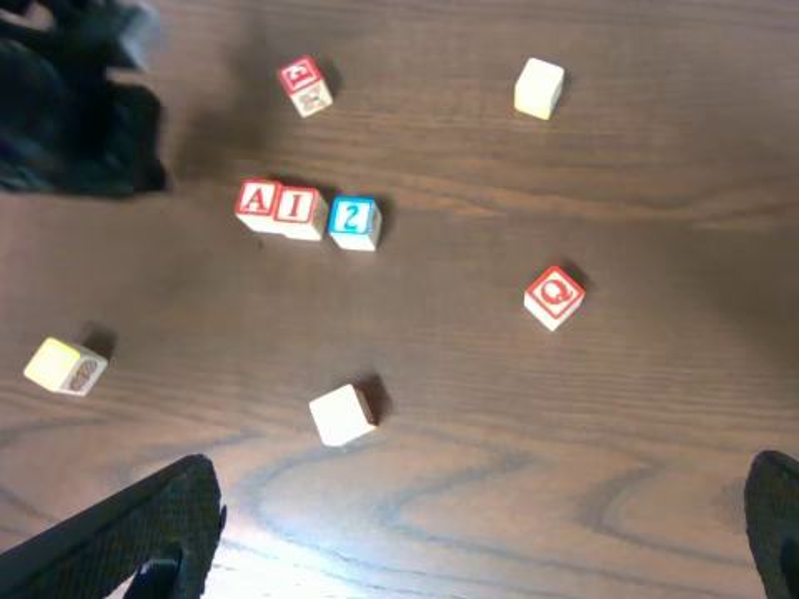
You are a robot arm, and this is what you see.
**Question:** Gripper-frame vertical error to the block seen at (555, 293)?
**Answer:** Down by 81 mm.

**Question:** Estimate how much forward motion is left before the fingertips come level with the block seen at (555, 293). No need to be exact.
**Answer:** ~269 mm.

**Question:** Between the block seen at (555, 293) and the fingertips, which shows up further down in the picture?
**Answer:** The fingertips.

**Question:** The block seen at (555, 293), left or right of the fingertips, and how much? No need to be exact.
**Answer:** Right by 54 mm.

